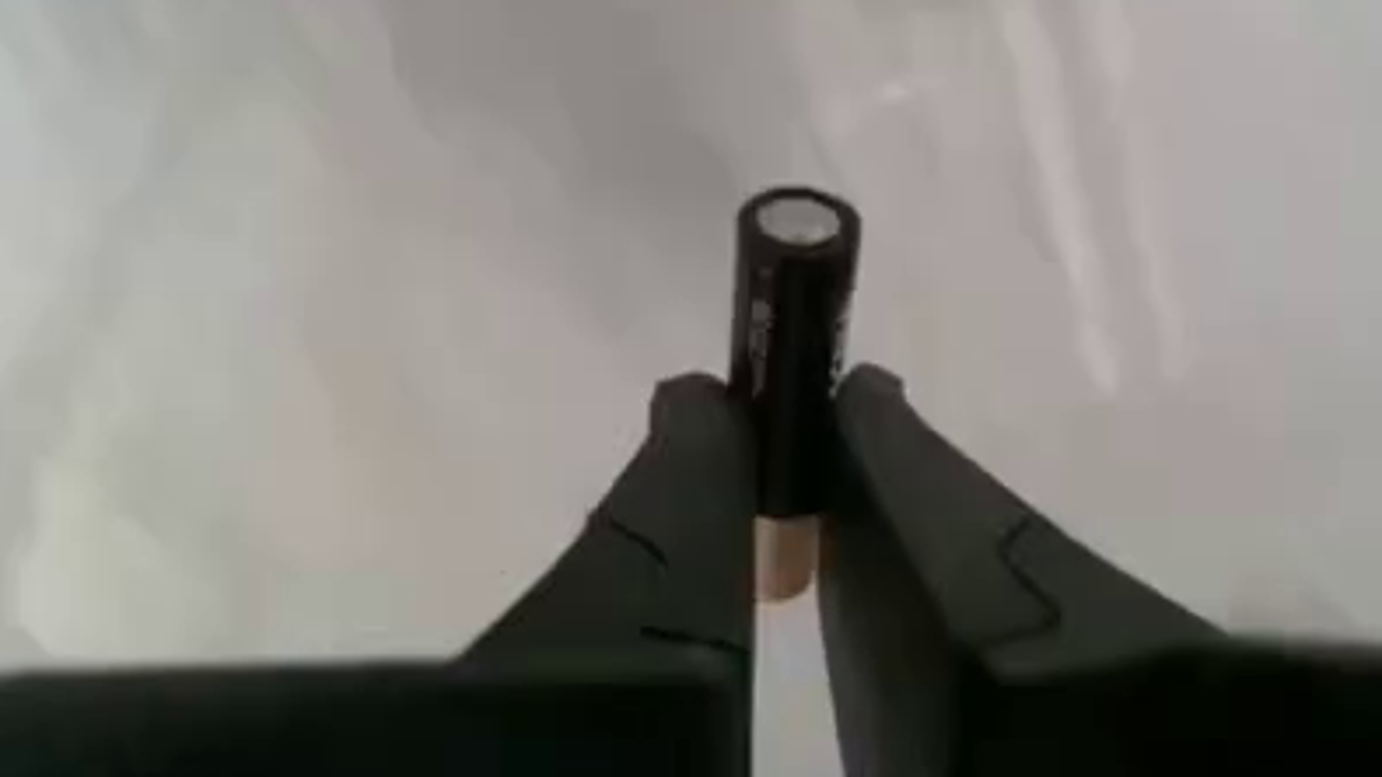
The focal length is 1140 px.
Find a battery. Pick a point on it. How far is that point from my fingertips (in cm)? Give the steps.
Where the fingertips would meet: at (774, 441), depth ≈ 10.9 cm
Battery: at (792, 337), depth ≈ 9.1 cm
Forward = object depth − fingertip depth = 9.1 − 10.9 = -1.8 cm
Right of the fingertips ≈ 0.0 cm
Down from the fingertips ≈ -1.1 cm
Distance = √(forward² + right² + down²) = √((-1.8)² + 0.0² + (-1.1)²) = 2.1 cm
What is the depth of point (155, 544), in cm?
14.3
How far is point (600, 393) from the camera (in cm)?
13.9
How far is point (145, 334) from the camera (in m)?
0.127
